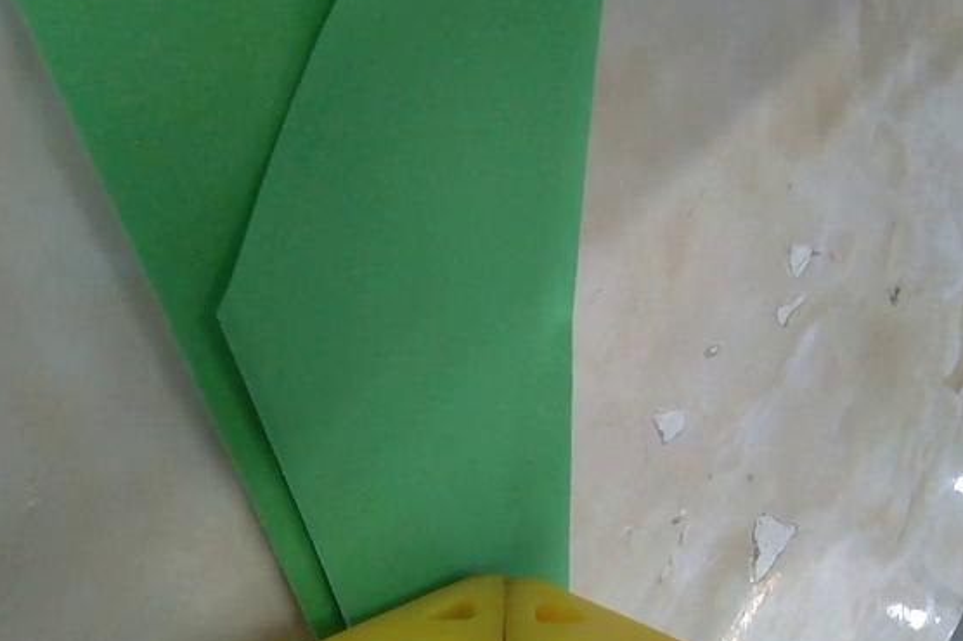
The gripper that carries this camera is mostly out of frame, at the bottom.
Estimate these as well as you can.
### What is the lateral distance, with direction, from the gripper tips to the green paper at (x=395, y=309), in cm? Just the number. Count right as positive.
-1.3

